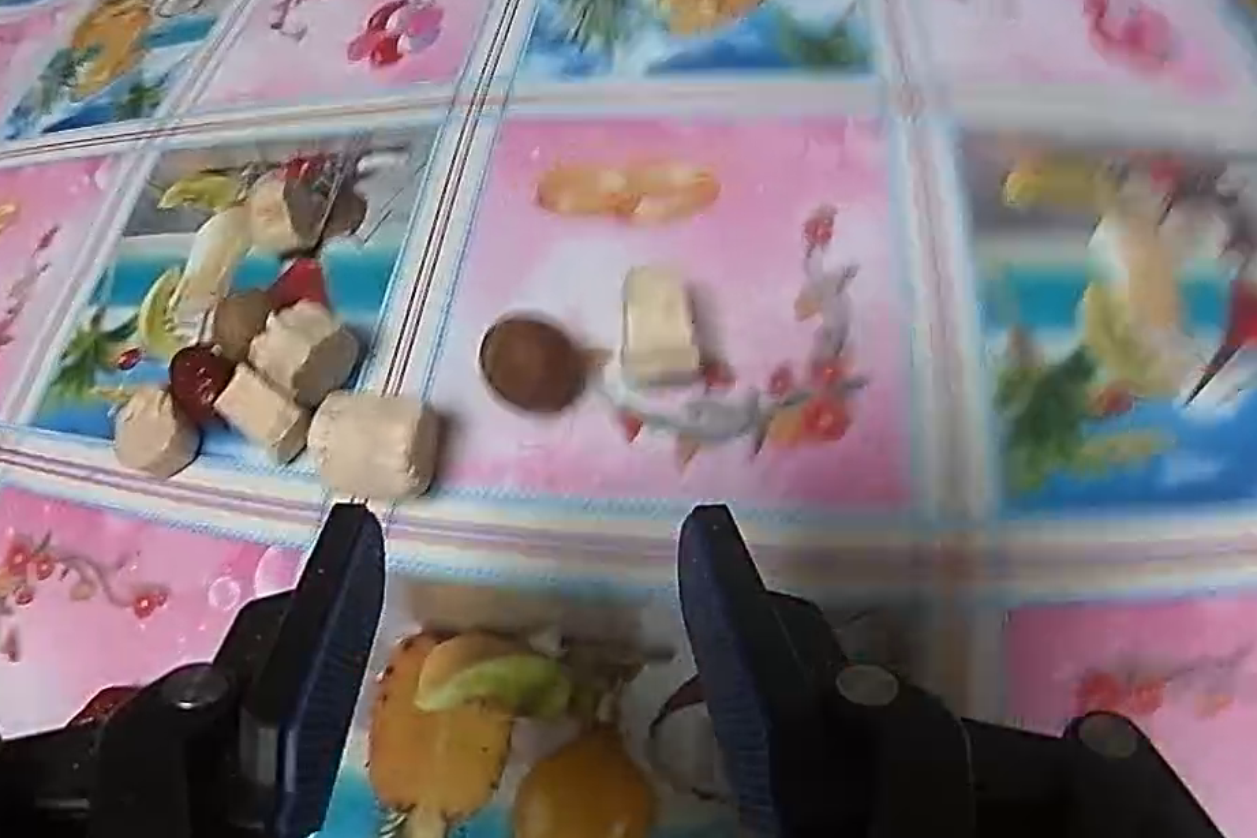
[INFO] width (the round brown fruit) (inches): 1.1
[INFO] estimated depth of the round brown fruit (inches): 7.7
